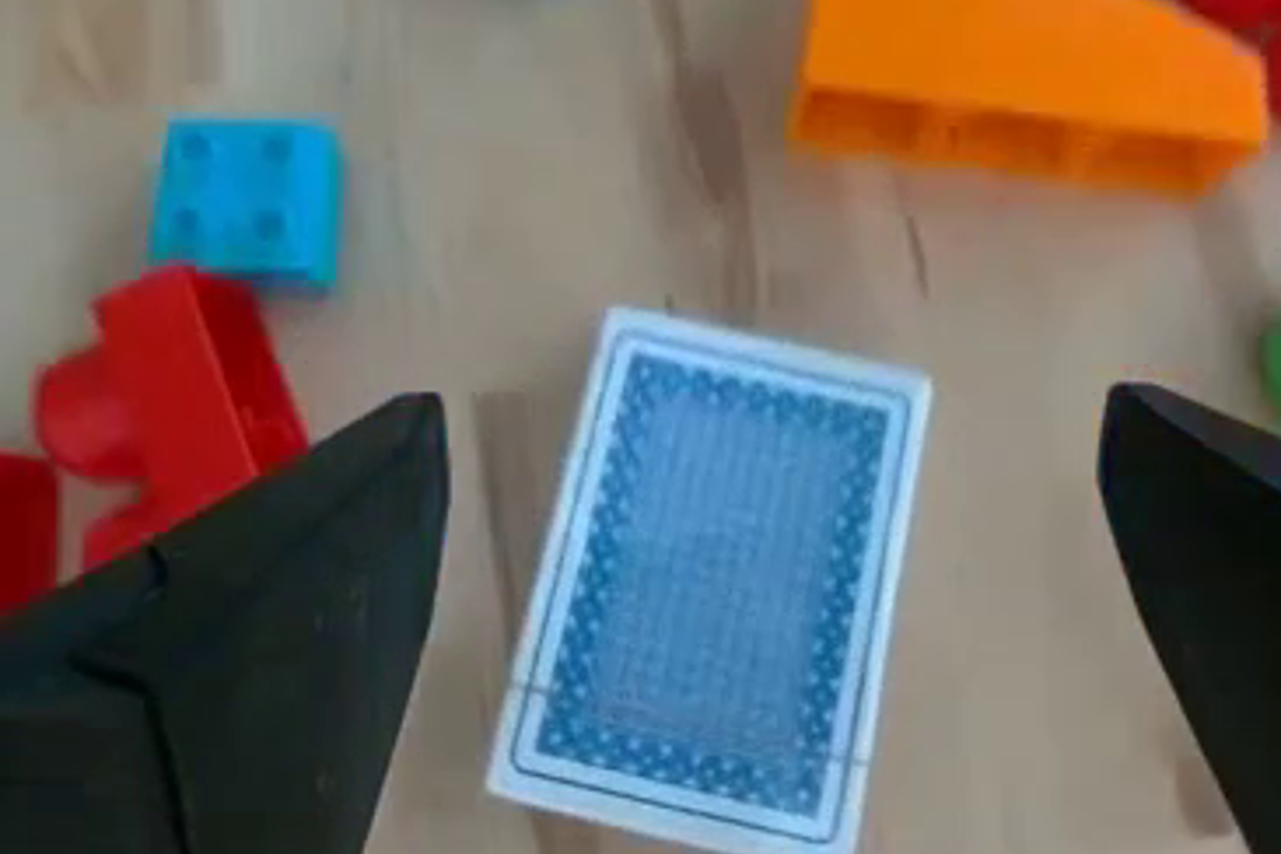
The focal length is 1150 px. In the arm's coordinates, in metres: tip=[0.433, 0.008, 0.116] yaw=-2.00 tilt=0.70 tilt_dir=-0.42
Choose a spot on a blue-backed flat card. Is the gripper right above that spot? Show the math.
Blue-backed flat card: at (719, 582)
Where the gripper would land: (753, 557)
Error right in the image ≈ -0.007 m
Error up in the image ≈ -0.004 m
Image right, in the arm's axes = (cos(yaw), sin(yaw)) = (cos(-2.00), sin(-2.00)) = (-0.416, -0.909)
Image up, in the arm's axes = (-sin(yaw), cos(yaw)) = (0.909, -0.416)
Move = error right × image right + error up × image up = -0.007 × (-0.416, -0.909) + (-0.004) × (0.909, -0.416) = (-0.001, 0.008) m
New position = tip + move = (0.433, 0.008) + (-0.001, 0.008) = (0.432, 0.016) m
Distance to move = √((-0.001)² + 0.008²) = 0.008 m
Lined up (within 0.02 m)? 0.008 < 0.02, so yes
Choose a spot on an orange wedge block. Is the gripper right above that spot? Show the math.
Orange wedge block: at (1023, 71)
Where the gripper would land: (753, 557)
Error right in the image ≈ 0.054 m
Error up in the image ≈ 0.093 m
Image right, in the arm's axes = (cos(yaw), sin(yaw)) = (cos(-2.00), sin(-2.00)) = (-0.416, -0.909)
Image up, in the arm's axes = (-sin(yaw), cos(yaw)) = (0.909, -0.416)
Move = error right × image right + error up × image up = 0.054 × (-0.416, -0.909) + 0.093 × (0.909, -0.416) = (0.062, -0.088) m
New position = tip + move = (0.433, 0.008) + (0.062, -0.088) = (0.495, -0.080) m
Distance to move = √(0.062² + (-0.088)²) = 0.108 m
Lined up (within 0.02 m)? 0.108 ≥ 0.02, so no
